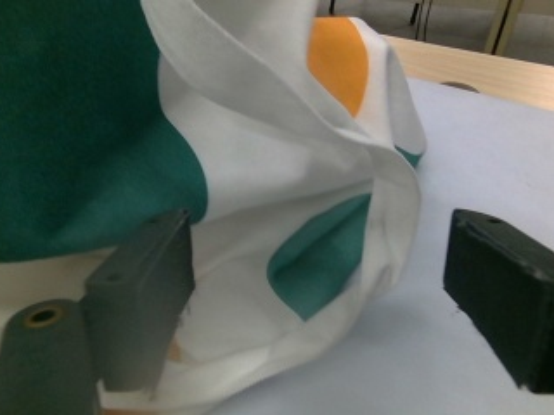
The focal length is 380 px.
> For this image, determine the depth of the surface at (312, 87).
15.4 cm.
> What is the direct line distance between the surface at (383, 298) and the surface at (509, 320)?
14.2 cm.
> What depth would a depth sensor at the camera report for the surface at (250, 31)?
16.0 cm.
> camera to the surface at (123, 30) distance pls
12.2 cm.
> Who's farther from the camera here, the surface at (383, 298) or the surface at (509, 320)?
The surface at (383, 298).
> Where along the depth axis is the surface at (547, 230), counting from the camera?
22.4 cm.
